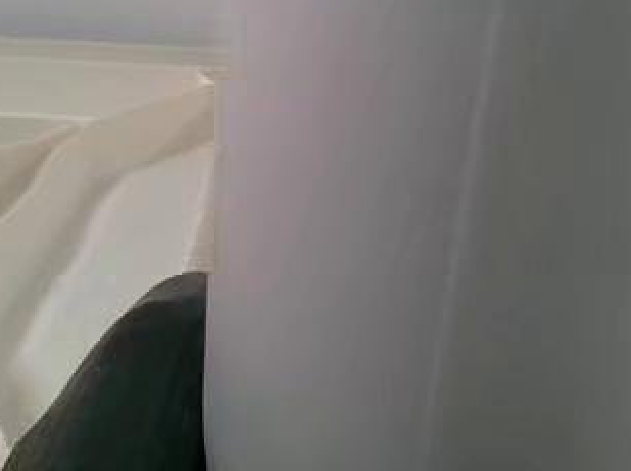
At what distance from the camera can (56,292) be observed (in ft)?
0.953

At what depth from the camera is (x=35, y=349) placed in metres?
0.254

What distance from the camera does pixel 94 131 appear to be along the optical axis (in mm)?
407

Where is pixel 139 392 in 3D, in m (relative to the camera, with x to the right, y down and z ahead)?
(-0.014, 0.012, 0.063)

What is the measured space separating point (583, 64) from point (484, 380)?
0.022 meters

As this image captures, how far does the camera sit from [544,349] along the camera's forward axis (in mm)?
53

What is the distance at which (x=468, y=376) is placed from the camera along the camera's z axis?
0.174 feet

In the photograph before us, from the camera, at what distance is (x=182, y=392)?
64 millimetres

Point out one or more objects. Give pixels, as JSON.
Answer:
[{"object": "leg", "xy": [478, 202]}]

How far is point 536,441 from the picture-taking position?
5.4cm

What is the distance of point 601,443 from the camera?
0.056 metres

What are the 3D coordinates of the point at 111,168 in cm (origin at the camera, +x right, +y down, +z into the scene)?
(-10.0, -3.4, 39.8)
